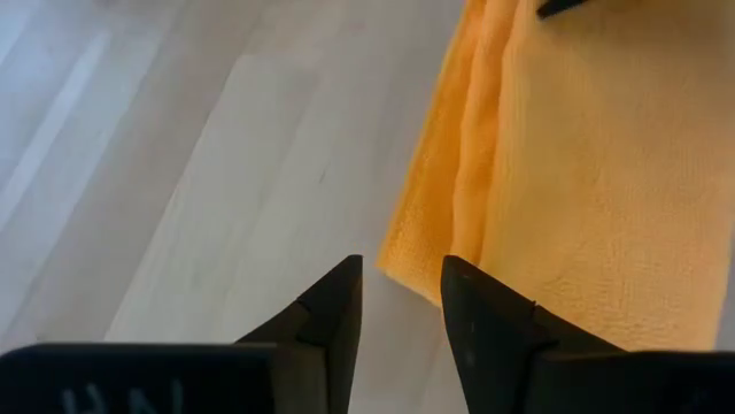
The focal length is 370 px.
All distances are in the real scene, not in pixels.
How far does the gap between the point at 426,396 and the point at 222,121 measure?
0.520 ft

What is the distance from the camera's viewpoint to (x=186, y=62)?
0.658ft

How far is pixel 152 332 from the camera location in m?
0.165

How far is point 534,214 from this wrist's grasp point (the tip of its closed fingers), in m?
0.058

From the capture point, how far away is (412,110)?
17.5cm

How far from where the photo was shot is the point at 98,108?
20.0 centimetres

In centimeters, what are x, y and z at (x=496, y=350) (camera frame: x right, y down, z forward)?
(2.5, 2.7, 7.2)

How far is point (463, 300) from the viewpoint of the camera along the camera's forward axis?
8.8 cm

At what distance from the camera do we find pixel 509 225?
0.134 m

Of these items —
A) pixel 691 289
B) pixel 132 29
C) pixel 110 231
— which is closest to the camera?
pixel 691 289

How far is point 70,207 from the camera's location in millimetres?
187

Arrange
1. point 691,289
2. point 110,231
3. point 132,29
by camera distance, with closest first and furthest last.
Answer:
point 691,289
point 110,231
point 132,29

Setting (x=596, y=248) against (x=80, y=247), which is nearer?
(x=596, y=248)

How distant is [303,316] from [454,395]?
10.1 cm

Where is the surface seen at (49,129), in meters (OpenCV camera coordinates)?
(-0.176, -0.045, 0.201)

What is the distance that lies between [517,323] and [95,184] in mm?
210

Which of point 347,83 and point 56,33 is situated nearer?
point 347,83

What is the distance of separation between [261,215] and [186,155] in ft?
0.174

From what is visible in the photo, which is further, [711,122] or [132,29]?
[132,29]

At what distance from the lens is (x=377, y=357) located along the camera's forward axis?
0.491ft

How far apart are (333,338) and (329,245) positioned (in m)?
0.103

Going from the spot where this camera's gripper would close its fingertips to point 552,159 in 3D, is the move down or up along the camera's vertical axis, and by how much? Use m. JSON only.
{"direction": "up", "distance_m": 0.039}

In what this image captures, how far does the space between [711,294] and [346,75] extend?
0.565ft

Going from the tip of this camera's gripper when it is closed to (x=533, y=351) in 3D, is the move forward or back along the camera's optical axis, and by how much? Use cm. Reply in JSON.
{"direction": "back", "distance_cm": 5.1}

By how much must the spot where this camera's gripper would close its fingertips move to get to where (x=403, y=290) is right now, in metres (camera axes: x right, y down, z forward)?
(0.004, 0.014, 0.045)

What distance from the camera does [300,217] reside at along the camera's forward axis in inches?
6.66

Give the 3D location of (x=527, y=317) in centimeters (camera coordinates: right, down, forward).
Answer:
(2.8, 1.9, 6.7)
